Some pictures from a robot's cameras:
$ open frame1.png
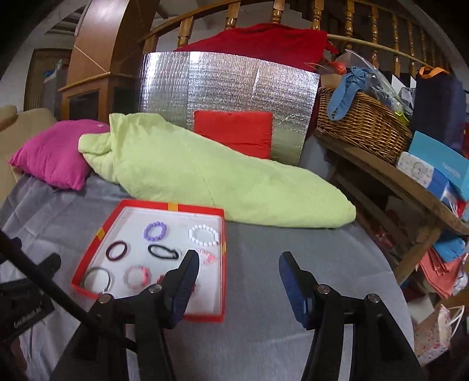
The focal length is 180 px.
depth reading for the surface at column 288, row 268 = 3.8in
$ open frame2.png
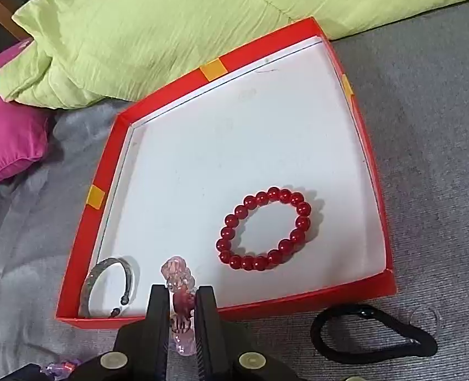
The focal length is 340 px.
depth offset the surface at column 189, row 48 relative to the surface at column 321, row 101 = 3.8in
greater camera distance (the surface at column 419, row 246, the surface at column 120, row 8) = The surface at column 120, row 8
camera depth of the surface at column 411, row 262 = 6.5in
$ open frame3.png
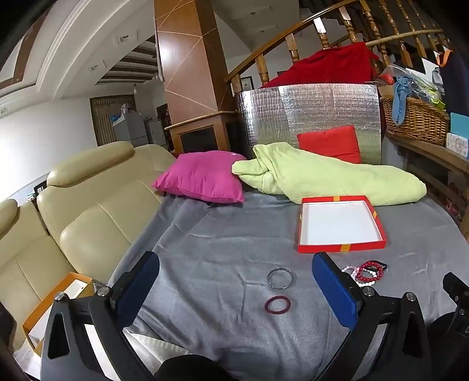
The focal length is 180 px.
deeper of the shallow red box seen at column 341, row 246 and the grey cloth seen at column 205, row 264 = The grey cloth
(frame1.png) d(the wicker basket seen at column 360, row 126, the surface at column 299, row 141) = 17.0in
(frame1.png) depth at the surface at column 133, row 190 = 16.2in
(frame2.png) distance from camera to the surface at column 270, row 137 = 10.7in
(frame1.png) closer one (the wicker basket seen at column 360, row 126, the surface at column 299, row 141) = The wicker basket seen at column 360, row 126
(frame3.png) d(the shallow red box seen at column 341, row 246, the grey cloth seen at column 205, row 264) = 15.0in
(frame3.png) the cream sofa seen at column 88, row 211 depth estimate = 20.8in
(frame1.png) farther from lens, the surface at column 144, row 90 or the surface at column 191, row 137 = The surface at column 144, row 90
